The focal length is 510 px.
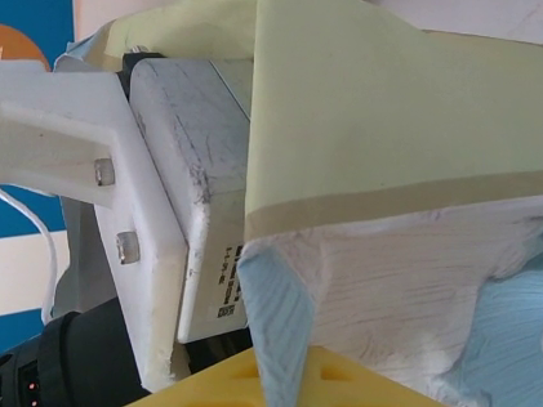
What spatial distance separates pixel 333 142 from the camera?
0.087m

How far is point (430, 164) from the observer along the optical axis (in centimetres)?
9.1

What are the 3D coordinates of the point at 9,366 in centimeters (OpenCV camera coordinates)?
(-7.1, 4.4, 14.0)

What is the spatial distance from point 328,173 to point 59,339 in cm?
9.8

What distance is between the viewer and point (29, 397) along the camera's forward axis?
13.3 cm

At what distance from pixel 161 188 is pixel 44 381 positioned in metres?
0.083

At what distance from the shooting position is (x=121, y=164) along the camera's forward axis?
8.6 centimetres

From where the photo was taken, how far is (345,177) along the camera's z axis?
0.083 meters

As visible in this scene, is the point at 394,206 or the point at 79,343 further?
the point at 79,343

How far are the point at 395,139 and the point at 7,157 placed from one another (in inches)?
2.87

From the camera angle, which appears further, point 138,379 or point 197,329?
point 138,379

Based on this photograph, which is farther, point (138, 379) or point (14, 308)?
point (14, 308)

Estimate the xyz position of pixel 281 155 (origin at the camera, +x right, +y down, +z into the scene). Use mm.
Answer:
(2, -8, 81)

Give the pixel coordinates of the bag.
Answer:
(428,101)

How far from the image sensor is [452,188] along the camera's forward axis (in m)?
0.089

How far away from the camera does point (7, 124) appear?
9.2 cm

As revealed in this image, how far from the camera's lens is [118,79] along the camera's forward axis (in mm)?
96

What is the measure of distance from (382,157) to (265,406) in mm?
45
